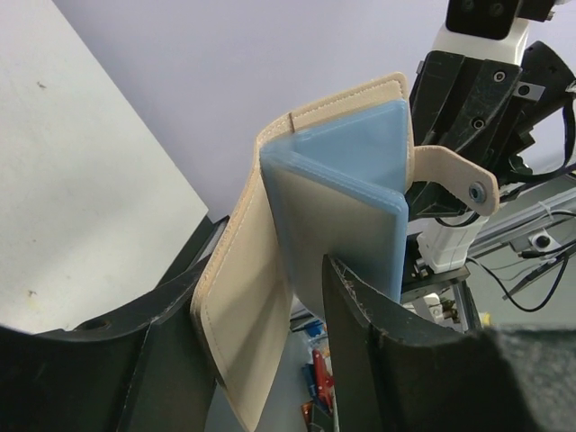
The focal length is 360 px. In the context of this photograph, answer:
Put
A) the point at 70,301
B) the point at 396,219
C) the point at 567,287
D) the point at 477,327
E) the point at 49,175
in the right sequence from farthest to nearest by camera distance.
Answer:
the point at 567,287, the point at 477,327, the point at 49,175, the point at 70,301, the point at 396,219

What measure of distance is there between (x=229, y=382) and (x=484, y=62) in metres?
0.230

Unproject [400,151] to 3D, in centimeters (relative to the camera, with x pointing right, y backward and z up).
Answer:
(5.2, -16.1, 3.1)

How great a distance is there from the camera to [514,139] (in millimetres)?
298

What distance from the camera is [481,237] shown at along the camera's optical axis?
2.397 feet

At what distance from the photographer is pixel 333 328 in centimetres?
11.4

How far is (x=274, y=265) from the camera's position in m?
0.151

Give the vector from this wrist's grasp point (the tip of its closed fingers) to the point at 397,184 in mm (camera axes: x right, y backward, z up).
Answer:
(59, -22, 35)

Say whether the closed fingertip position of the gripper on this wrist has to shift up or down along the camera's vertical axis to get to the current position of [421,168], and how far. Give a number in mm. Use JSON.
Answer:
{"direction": "up", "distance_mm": 45}

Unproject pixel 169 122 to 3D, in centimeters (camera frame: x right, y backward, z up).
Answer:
(-24.1, -73.0, 20.1)

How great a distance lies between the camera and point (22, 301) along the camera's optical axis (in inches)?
13.61

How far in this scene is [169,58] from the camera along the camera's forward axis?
679 mm

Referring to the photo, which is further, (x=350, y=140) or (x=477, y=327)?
(x=477, y=327)

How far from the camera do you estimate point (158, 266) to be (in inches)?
21.52

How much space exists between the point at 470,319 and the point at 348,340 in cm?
60.4

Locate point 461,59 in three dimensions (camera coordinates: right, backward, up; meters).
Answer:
(0.111, -0.223, 0.102)

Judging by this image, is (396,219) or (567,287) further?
(567,287)

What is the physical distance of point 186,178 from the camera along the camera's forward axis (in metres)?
0.778

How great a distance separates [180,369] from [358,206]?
7.1cm

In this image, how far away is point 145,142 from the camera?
667 mm

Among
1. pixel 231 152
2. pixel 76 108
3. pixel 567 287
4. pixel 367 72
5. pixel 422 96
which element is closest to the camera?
pixel 422 96

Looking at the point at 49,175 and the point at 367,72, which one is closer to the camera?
the point at 49,175

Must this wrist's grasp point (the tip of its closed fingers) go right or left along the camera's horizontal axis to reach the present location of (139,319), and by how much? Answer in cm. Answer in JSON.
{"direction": "left", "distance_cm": 2.7}

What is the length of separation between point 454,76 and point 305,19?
508 mm

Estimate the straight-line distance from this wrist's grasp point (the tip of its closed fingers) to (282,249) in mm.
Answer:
8

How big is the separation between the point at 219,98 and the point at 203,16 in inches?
5.75

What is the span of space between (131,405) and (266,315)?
8.3 cm
